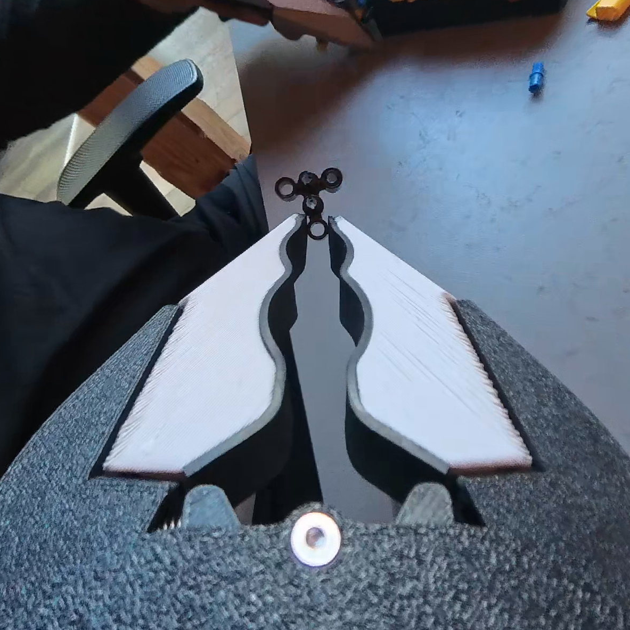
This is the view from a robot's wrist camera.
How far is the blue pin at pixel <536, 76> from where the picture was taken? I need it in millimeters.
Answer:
175 millimeters
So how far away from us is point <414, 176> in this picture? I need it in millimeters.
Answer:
200 millimeters
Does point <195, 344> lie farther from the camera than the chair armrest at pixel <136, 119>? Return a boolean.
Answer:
false
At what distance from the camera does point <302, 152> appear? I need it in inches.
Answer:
9.9 inches
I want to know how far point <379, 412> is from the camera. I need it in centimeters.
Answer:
7.4 centimeters
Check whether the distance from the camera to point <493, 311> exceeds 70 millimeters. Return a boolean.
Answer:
true
